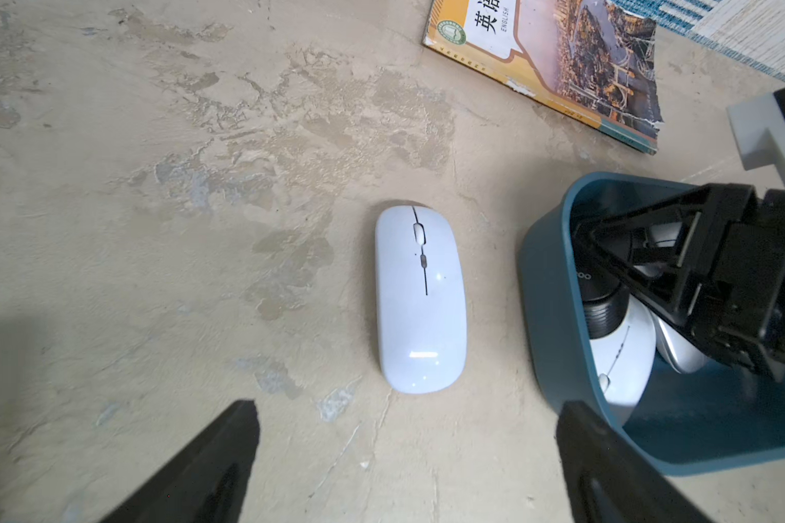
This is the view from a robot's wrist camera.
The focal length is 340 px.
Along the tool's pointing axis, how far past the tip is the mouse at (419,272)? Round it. 11 centimetres
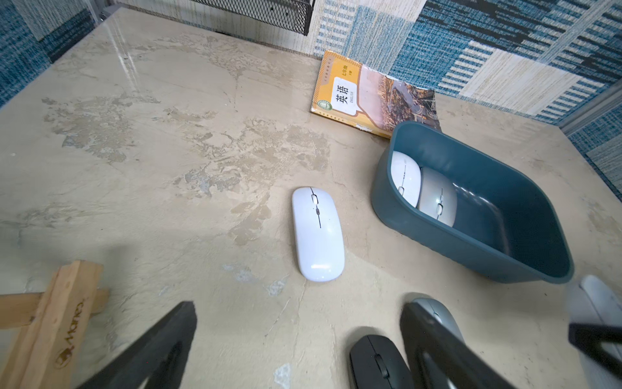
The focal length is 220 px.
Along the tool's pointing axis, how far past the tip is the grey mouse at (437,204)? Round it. 20 centimetres
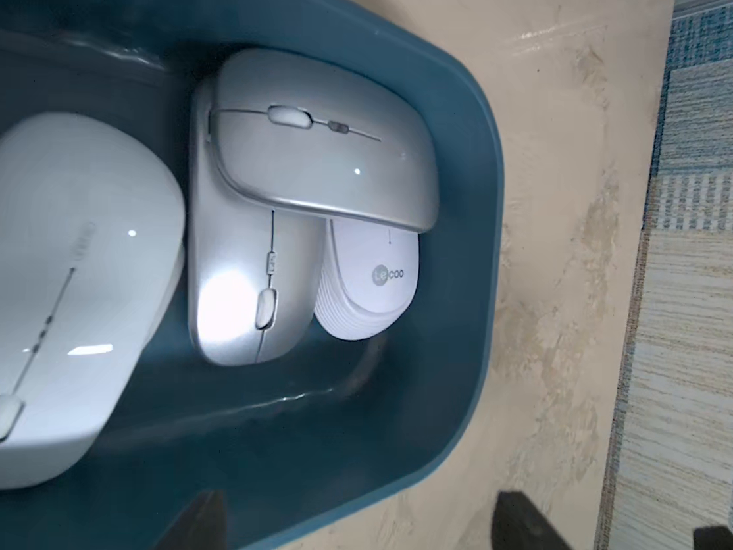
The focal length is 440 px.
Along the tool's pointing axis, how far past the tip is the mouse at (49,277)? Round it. 4 centimetres
